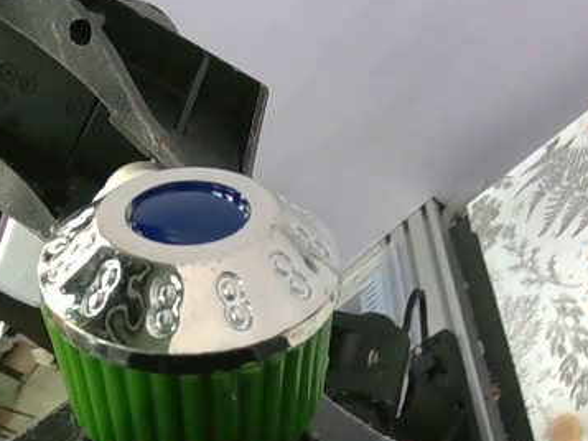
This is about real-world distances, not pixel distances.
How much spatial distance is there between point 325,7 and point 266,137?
0.532 feet

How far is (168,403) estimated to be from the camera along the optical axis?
6.8 cm

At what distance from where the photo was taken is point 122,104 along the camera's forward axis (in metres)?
0.185

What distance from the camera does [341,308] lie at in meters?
0.845

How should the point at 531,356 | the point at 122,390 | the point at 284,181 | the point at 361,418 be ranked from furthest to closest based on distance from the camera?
the point at 284,181 > the point at 531,356 > the point at 361,418 > the point at 122,390

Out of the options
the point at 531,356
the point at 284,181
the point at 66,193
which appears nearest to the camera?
the point at 66,193

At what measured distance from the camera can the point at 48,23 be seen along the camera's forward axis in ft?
0.649

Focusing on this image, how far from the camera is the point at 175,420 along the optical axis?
69 millimetres

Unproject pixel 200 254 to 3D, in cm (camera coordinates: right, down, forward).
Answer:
(-1.1, 0.4, 7.2)

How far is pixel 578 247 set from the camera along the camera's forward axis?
59.0cm

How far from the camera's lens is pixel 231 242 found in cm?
7.5

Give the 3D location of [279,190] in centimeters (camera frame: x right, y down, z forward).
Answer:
(-2.1, -3.7, 81.7)

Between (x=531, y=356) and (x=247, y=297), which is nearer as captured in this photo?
(x=247, y=297)

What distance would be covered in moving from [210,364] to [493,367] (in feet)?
1.865

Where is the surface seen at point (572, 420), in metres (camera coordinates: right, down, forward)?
(0.205, 0.149, 0.494)

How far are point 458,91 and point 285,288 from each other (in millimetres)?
705

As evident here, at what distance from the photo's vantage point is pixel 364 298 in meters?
0.812

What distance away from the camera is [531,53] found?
71.5 cm

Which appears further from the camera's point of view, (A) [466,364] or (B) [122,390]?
(A) [466,364]

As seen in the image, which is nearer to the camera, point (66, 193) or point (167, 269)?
point (167, 269)

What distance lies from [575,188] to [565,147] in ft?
0.207

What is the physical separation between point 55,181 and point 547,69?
0.627 metres

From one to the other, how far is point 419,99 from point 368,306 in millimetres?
246
